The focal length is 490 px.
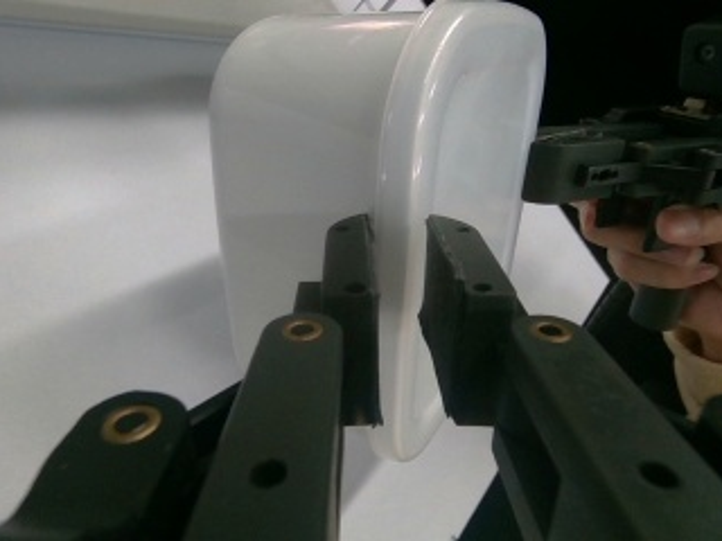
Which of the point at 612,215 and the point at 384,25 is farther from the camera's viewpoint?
the point at 612,215

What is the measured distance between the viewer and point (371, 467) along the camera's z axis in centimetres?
22.5

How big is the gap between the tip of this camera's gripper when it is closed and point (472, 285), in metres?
0.028

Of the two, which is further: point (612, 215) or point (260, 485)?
point (612, 215)

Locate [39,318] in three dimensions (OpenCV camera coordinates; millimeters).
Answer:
(-107, 16, 163)

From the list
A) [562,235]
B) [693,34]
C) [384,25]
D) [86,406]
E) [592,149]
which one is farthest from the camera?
[562,235]

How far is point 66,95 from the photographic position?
0.208m

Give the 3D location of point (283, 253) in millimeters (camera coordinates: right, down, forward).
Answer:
(-24, -5, 155)

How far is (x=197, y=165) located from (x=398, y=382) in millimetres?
164

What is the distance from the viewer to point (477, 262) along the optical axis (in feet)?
0.302

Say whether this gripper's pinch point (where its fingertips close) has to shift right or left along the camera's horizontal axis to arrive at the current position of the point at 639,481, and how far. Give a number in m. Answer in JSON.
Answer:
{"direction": "right", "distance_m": 0.021}

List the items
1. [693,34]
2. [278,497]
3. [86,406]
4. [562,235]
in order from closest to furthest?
[278,497], [86,406], [693,34], [562,235]

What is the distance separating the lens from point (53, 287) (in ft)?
0.557

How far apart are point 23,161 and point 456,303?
18.0 cm

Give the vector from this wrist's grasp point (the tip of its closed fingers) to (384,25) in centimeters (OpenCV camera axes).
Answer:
(0.1, -6.0, 2.2)

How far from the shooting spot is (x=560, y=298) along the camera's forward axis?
449 mm

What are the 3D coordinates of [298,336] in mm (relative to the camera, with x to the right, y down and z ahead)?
(-9, 10, 73)

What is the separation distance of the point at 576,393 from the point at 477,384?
0.025m

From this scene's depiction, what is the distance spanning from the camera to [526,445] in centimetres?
7.2

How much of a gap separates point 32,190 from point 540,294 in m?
0.374

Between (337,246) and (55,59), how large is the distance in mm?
190

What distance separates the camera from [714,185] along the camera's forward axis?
0.188 m

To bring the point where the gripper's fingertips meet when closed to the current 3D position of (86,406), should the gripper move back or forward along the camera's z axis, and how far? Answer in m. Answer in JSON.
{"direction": "forward", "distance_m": 0.052}

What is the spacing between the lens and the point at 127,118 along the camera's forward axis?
0.223m

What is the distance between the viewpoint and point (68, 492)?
0.049 metres

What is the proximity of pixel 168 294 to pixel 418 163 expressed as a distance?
0.424 feet

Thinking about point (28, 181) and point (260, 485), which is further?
point (28, 181)
